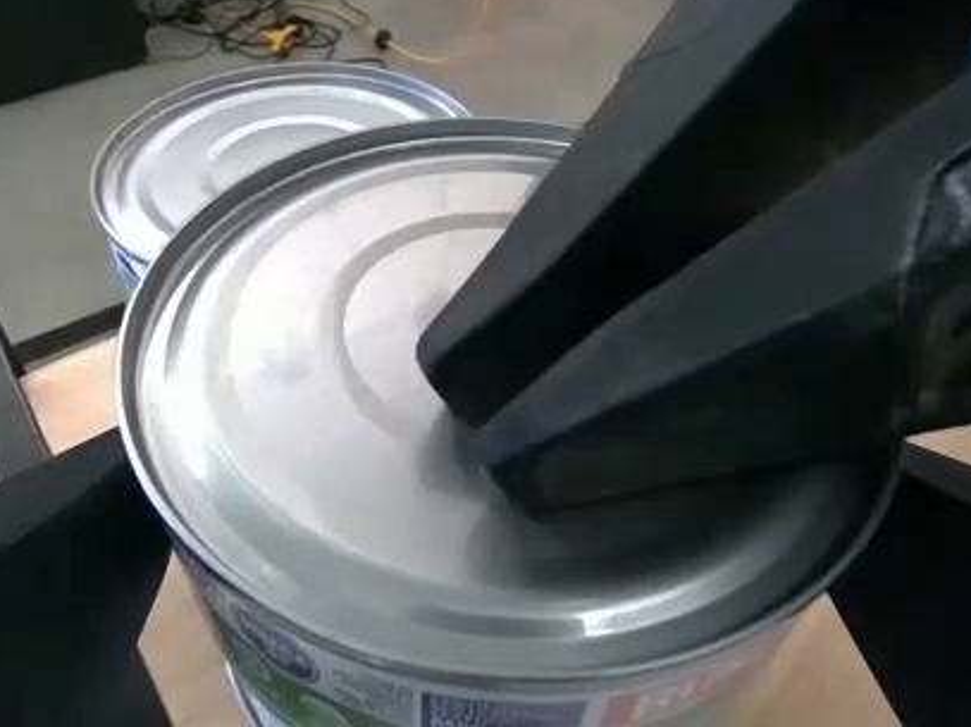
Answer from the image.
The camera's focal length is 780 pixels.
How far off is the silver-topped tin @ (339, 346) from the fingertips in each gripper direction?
left 1.9 cm; up 2.2 cm; back 1.8 cm
